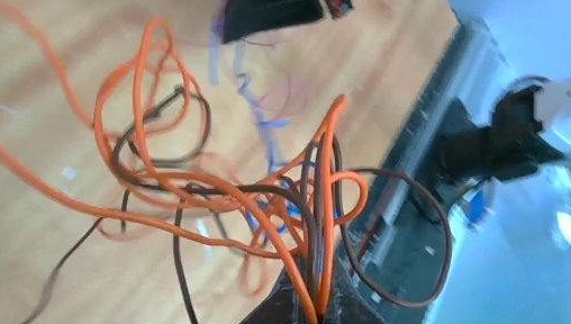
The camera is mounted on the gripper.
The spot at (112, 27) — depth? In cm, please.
36.9 cm
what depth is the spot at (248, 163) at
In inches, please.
16.6 in
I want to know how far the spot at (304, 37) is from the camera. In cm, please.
50.3 cm
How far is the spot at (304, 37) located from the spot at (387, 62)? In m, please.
0.138 m
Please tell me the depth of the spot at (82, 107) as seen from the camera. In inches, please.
13.4 in
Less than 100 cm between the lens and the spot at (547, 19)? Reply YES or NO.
YES
